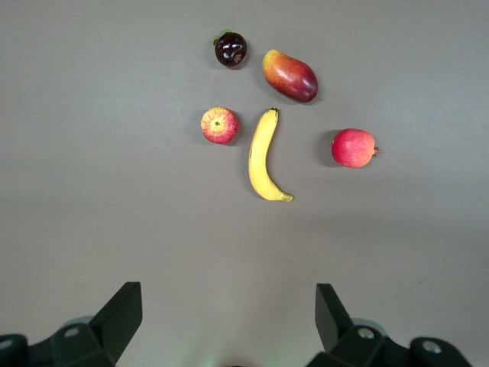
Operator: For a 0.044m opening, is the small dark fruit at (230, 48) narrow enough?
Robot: no
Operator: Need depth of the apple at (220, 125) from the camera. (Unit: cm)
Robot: 55.6cm
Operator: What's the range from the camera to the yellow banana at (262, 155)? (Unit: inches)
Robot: 23.2in
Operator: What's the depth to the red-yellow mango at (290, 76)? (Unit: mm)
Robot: 540mm
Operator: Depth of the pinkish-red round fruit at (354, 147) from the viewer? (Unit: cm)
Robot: 53.8cm
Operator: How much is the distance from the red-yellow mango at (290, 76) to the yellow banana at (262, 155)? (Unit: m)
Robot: 0.157m
